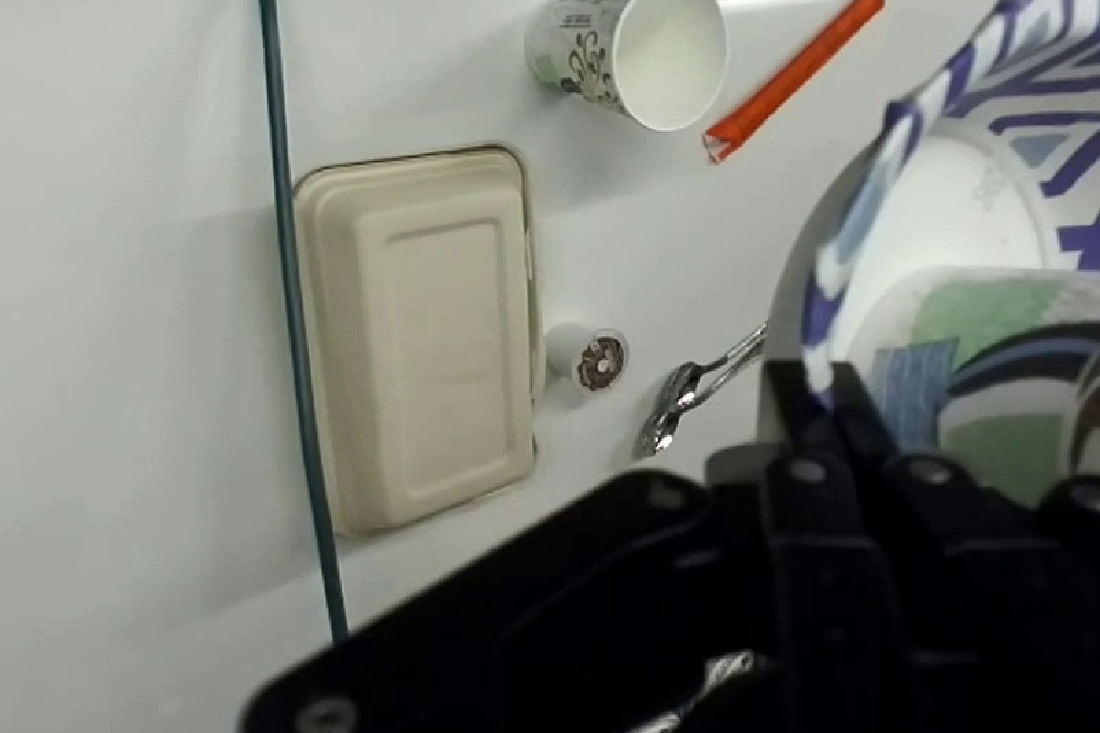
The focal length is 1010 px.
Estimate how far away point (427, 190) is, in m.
0.563
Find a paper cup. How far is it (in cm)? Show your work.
Position in the image: (623, 43)
Opposite edges: (533, 75), (726, 46)
Apparent span = √((726 − 533)² + (75 − 46)²) = 195 px
True span ≈ 12.3 cm
Distance from the camera = focal length × true span / apparent span = 1010 × 12.3 / 195 = 63.7 cm
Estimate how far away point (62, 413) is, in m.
0.535
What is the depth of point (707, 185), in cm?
77.5
